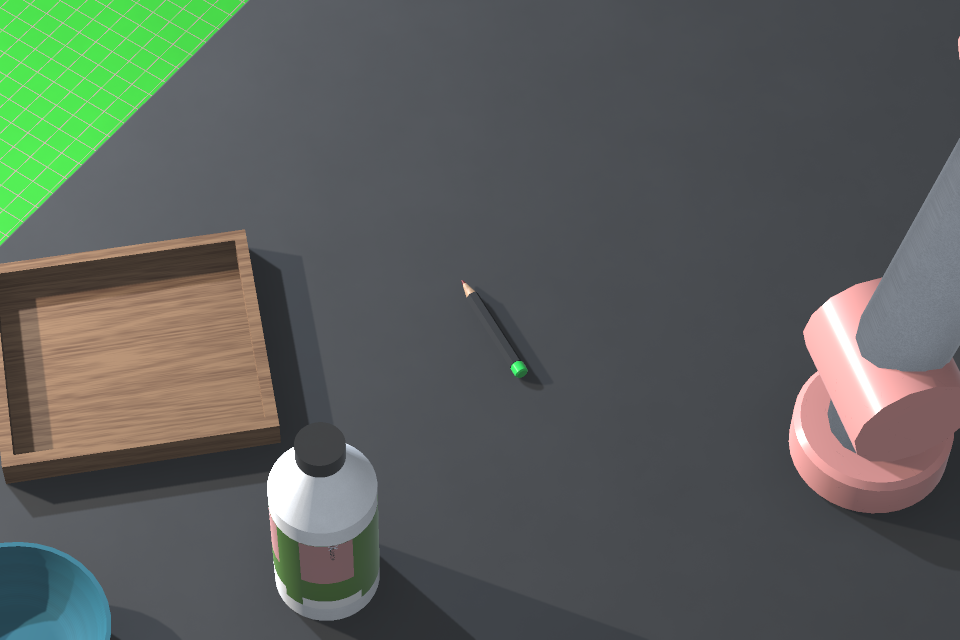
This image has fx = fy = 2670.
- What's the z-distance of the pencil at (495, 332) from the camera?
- Around 1.77 meters
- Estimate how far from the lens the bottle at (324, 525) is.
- Around 1.57 meters
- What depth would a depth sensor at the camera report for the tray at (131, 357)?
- Around 1.76 meters
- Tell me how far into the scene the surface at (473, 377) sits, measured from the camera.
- Around 1.76 meters
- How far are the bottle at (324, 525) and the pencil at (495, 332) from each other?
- Around 0.26 meters
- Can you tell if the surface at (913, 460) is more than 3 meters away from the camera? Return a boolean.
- False
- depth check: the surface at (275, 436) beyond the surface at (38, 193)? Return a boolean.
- False
